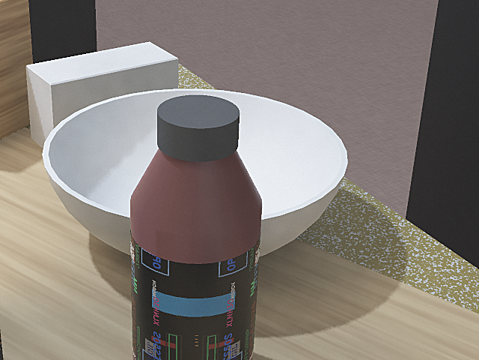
the bottle at [195, 238] to pixel [90, 163] dist (millimeters): 190
pixel [287, 229] to pixel [354, 163] dist (millimeters): 1582
pixel [54, 80] to pixel [237, 299] dist (millimeters): 241
pixel [386, 2] to pixel [365, 235] dist (millimeters): 2685
the bottle at [195, 238] z-depth (millimeters): 320
viewer distance to pixel [386, 2] (millimeters): 3060
pixel [354, 163] depth value (millimeters): 1980
